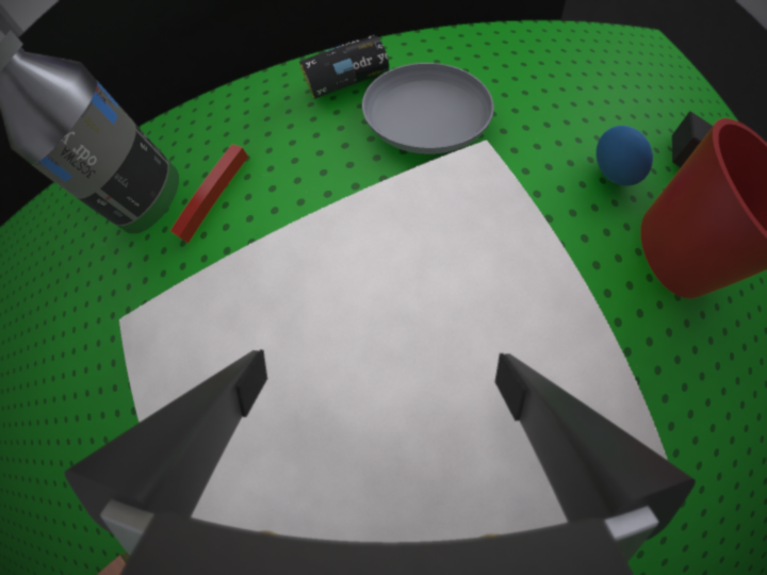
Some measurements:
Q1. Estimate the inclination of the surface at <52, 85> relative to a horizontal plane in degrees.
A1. roughly 59°

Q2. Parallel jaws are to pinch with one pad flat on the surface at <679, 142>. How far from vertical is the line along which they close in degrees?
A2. roughly 90°

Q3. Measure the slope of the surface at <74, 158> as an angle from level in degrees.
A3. roughly 90°

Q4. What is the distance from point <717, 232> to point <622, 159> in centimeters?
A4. roughly 7.6 centimetres

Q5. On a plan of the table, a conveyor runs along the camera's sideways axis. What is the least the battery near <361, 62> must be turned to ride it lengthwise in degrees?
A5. roughly 23°

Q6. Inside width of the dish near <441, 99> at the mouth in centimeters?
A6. roughly 8.6 centimetres

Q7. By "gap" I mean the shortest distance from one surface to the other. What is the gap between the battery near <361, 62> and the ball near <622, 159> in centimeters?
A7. roughly 15.8 centimetres

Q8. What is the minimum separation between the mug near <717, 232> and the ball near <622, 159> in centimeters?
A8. roughly 1.4 centimetres

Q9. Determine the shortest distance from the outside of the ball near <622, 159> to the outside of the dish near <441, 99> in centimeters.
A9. roughly 7.2 centimetres

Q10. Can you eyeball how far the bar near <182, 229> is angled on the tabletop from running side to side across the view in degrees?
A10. roughly 62°

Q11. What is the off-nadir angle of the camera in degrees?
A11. roughly 19°

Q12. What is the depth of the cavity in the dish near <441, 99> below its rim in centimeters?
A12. roughly 1.2 centimetres

